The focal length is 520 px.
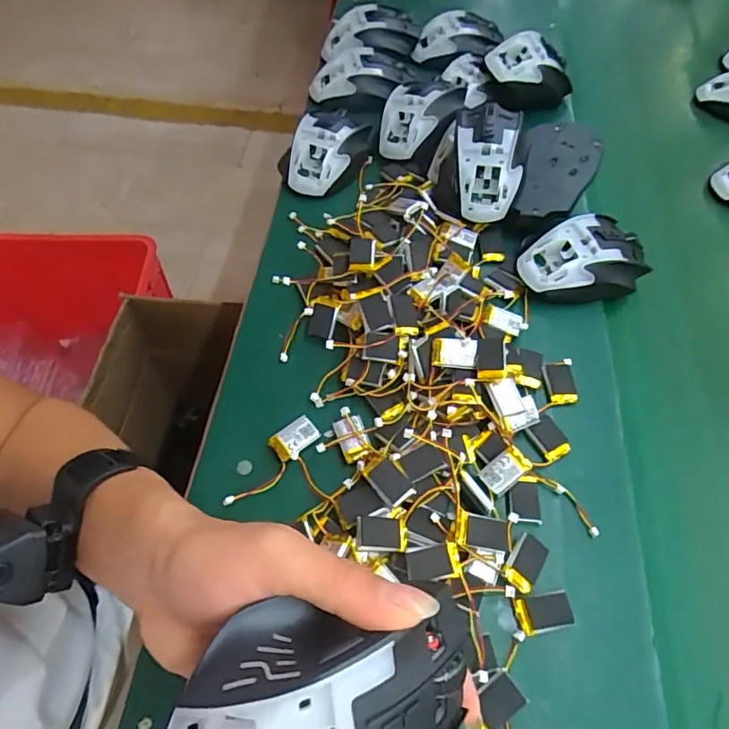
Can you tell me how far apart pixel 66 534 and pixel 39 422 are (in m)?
0.116

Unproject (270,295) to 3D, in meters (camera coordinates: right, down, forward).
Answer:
(-0.080, -0.059, 0.442)

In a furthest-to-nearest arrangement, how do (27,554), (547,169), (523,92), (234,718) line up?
(523,92)
(547,169)
(27,554)
(234,718)

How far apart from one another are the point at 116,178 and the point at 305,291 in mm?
1560

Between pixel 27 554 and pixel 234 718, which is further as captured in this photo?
pixel 27 554

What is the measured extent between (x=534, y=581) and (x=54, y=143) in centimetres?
200.2

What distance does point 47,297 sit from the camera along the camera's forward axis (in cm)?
107.4

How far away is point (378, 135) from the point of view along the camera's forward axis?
0.533 metres

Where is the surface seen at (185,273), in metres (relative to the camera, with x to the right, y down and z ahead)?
(-0.517, -0.263, 1.498)

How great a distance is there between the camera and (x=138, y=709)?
0.924 ft

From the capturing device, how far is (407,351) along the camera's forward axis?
14.99 inches

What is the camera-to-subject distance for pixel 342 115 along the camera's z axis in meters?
0.528

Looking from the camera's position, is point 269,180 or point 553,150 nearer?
point 553,150

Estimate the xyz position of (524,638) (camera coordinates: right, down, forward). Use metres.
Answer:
(0.094, 0.161, 0.304)

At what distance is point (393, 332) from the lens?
0.382 m

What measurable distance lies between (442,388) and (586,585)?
151mm

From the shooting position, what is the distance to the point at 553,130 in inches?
18.92

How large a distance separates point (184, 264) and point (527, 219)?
1.252 metres

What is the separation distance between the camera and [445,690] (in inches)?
7.50

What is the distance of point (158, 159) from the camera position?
1.661m

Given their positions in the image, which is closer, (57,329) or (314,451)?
(314,451)

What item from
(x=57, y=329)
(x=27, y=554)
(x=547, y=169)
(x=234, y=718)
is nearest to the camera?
(x=234, y=718)

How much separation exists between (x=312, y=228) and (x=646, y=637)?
0.392m
